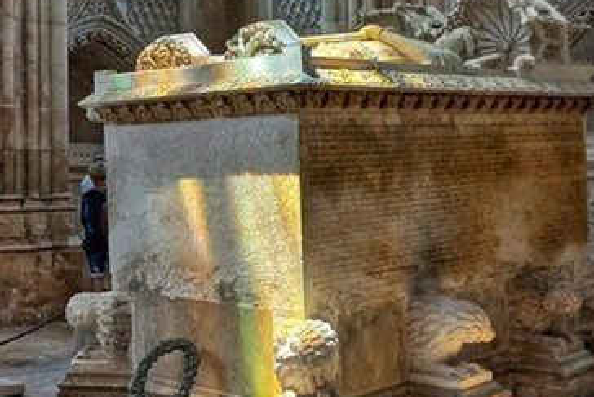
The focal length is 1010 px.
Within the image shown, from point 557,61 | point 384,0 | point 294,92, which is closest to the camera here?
point 294,92

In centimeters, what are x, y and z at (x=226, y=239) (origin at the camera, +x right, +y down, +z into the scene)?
(-34, 19, 478)

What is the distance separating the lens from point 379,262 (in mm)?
4862

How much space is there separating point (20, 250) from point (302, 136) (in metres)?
5.02

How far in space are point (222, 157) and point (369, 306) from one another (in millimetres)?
984

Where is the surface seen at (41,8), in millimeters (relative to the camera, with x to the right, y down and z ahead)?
(-2359, -1748, 9170)

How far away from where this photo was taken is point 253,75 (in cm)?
456

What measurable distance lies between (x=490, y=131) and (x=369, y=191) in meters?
1.16

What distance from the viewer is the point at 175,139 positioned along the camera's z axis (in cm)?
503

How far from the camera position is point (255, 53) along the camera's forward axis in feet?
15.7

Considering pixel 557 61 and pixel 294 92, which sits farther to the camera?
pixel 557 61

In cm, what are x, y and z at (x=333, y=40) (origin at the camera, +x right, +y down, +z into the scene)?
(19, -84, 536)

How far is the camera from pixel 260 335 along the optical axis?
4678mm

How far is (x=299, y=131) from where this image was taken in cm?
446

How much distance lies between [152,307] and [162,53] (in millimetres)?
1325

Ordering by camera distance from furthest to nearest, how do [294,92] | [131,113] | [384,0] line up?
[384,0], [131,113], [294,92]

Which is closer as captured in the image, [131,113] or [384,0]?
[131,113]

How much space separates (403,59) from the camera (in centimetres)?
538

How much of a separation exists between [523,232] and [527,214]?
12 centimetres

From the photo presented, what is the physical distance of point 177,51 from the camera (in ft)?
17.1

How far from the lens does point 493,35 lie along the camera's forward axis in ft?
20.0

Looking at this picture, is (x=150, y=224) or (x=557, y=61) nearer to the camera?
(x=150, y=224)

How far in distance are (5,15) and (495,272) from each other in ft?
17.5
